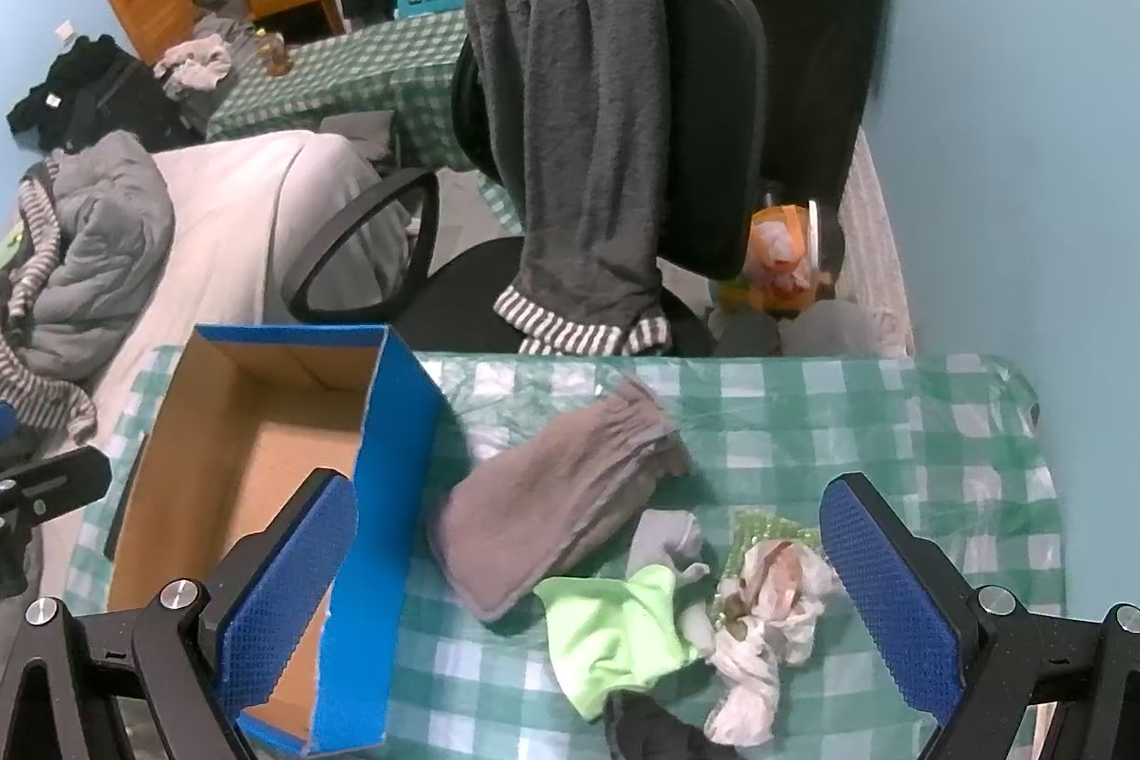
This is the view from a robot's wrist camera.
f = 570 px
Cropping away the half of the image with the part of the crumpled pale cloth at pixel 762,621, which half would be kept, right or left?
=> left
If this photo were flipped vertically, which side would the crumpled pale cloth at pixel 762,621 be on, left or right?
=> right
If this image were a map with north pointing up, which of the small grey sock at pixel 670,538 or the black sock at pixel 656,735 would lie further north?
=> the small grey sock
